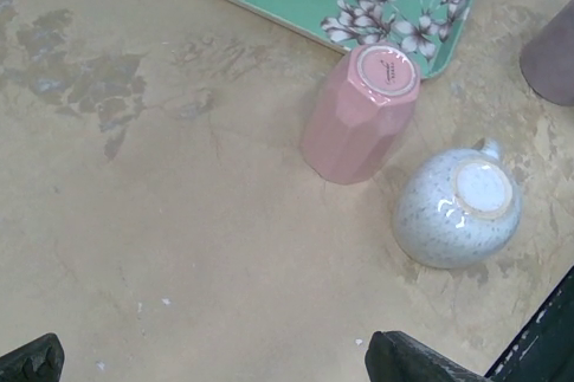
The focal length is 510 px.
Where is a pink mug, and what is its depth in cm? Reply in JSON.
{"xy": [365, 105], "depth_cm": 38.5}
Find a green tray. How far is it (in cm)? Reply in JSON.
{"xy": [350, 7], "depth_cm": 54.3}
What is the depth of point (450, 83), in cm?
53.5
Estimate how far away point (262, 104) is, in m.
0.493
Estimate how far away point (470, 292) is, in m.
0.461
